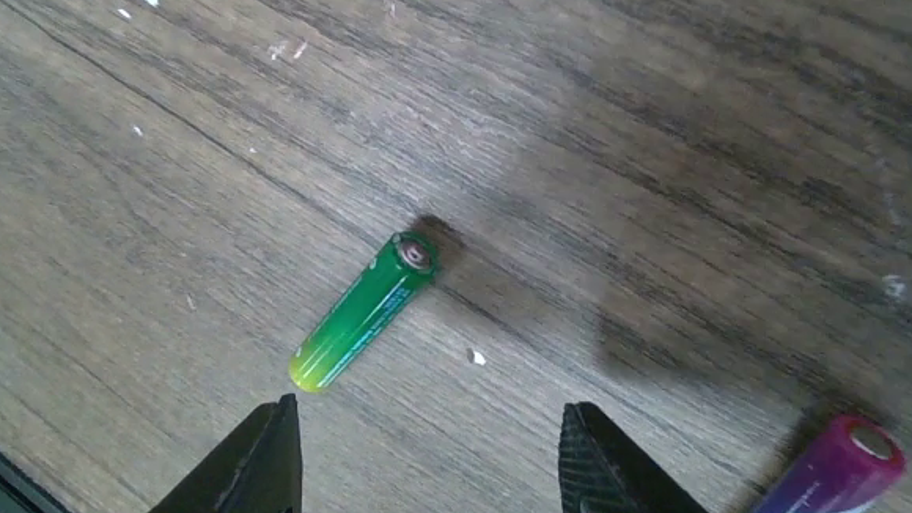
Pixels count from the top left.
> If the purple battery at pixel column 851, row 463 tows the tiny green cylindrical battery at pixel column 404, row 266 behind it, which way is the pair heading in the image, right or left?
(a) left
(b) right
b
> If the arm must stay on the far side of the tiny green cylindrical battery at pixel column 404, row 266 from the purple battery at pixel column 851, row 463, which side of the tiny green cylindrical battery at pixel column 404, row 266 should it be on, left or right?
(a) left
(b) right
a
